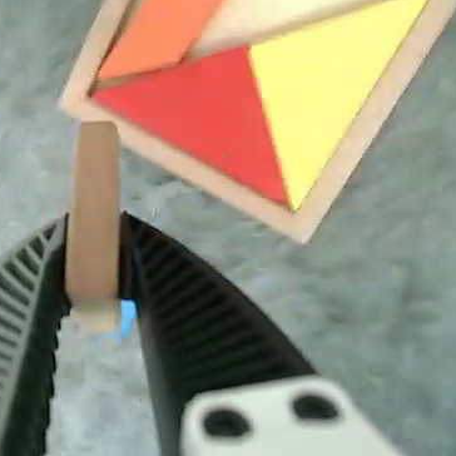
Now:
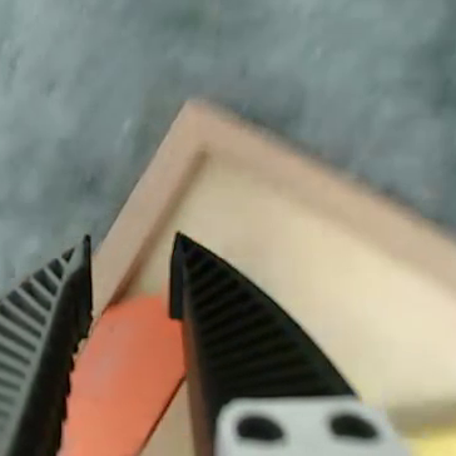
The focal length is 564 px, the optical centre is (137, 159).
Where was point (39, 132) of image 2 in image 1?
out of view
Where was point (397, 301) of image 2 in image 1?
out of view
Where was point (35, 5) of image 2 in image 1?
out of view
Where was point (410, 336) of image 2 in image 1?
out of view
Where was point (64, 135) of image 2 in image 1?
out of view
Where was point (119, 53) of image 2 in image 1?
out of view
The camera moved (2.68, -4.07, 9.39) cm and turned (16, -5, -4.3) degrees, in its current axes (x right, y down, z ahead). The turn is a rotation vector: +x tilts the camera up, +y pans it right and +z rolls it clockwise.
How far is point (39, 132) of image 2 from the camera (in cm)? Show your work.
Same point in image 1: out of view, so can't triangulate
Depth ≈ 17.1 cm
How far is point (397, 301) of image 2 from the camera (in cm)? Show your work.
Same point in image 1: out of view, so can't triangulate
Depth ≈ 13.3 cm
